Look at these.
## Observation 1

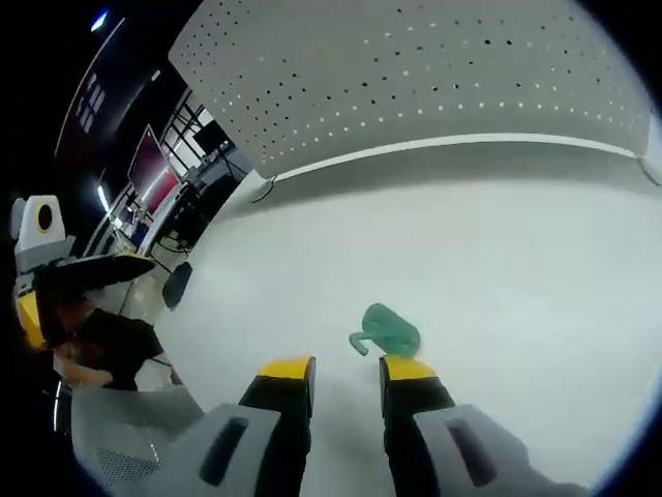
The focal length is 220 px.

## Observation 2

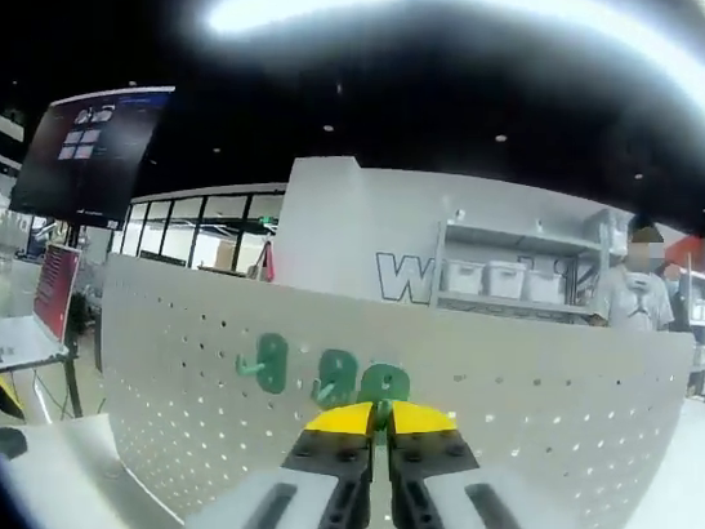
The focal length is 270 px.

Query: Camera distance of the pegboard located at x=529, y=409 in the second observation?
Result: From where the picture was taken, the pegboard located at x=529, y=409 in the second observation is about 13.0 cm away.
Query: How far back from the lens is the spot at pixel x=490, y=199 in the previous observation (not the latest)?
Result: Seen from the camera, the spot at pixel x=490, y=199 in the previous observation (not the latest) lies at a depth of 15.7 cm.
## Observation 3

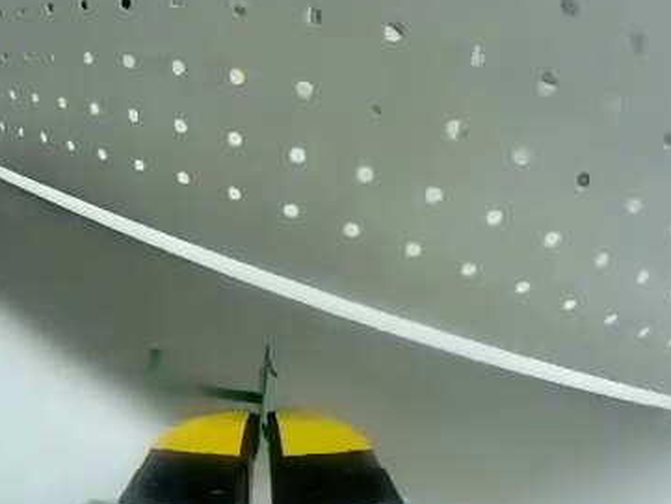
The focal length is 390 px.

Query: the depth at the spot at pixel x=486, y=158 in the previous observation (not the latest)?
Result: The z-distance from the camera to the spot at pixel x=486, y=158 in the previous observation (not the latest) is 238.9 cm.
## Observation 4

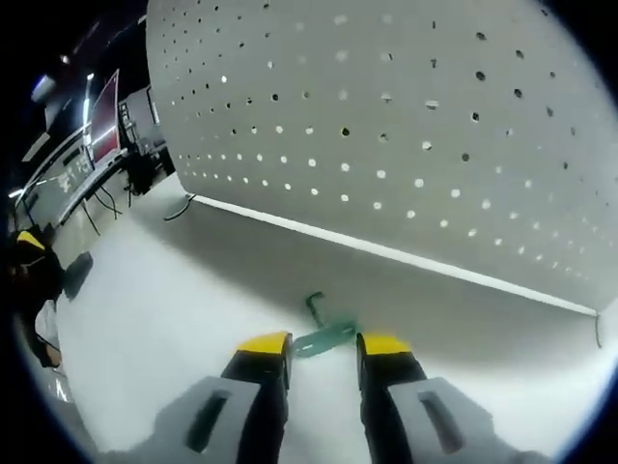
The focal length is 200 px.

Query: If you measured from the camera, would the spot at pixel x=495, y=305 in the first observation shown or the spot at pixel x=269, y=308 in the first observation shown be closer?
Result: Comparing how far the spot at pixel x=495, y=305 in the first observation shown and the spot at pixel x=269, y=308 in the first observation shown are from the camera, the nearer is the spot at pixel x=495, y=305 in the first observation shown.
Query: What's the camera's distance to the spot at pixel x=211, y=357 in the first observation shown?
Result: The z-distance from the camera to the spot at pixel x=211, y=357 in the first observation shown is 19.8 cm.
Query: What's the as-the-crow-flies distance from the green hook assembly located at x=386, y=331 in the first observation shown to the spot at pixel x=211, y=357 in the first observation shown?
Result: The real-world distance between the green hook assembly located at x=386, y=331 in the first observation shown and the spot at pixel x=211, y=357 in the first observation shown is approximately 20.4 cm.
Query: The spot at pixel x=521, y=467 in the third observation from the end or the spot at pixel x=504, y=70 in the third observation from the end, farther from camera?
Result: Of the spot at pixel x=521, y=467 in the third observation from the end and the spot at pixel x=504, y=70 in the third observation from the end, the camera is farther from the spot at pixel x=504, y=70 in the third observation from the end.
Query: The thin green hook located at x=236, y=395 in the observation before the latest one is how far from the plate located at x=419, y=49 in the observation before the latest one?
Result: The plate located at x=419, y=49 in the observation before the latest one and the thin green hook located at x=236, y=395 in the observation before the latest one are 14.2 cm apart.
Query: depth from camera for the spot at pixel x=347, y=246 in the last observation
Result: The camera sees the spot at pixel x=347, y=246 in the last observation at a depth of 18.6 cm.
